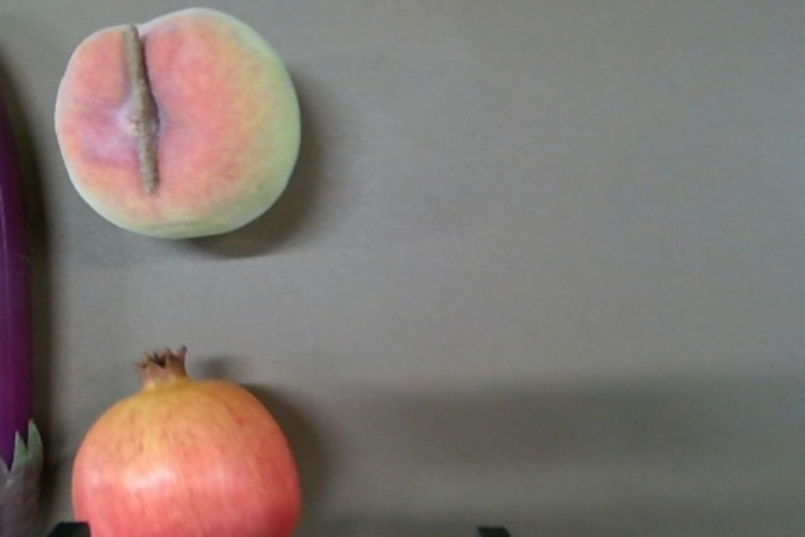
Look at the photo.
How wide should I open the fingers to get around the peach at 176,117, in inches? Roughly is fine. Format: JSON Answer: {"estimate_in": 3}
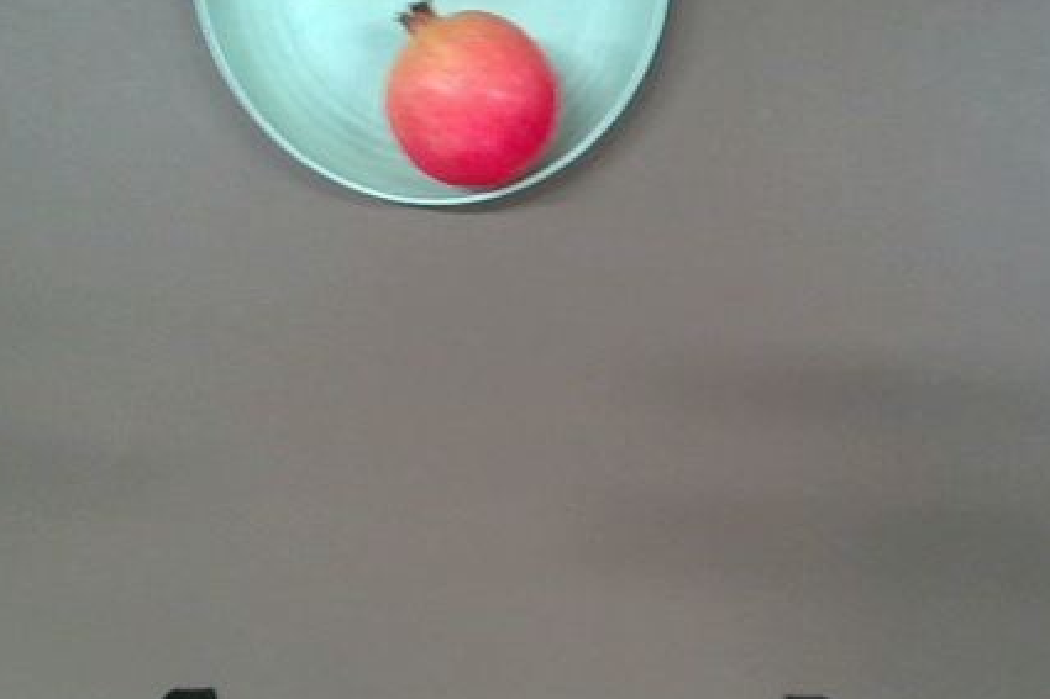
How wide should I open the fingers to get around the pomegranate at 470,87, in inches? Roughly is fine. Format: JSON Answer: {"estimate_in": 3}
